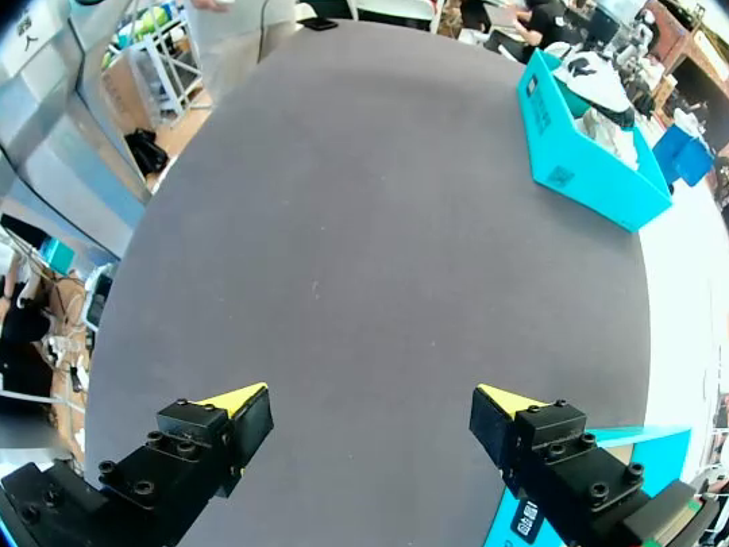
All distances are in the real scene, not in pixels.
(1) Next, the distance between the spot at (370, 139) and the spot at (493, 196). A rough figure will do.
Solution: 220 mm
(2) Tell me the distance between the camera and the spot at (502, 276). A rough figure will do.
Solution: 361 mm
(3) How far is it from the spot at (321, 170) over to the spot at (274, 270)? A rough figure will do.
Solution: 170 mm
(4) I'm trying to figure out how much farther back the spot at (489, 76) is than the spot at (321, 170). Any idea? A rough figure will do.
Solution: 152 mm
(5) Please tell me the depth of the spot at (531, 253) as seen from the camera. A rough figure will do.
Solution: 376 mm
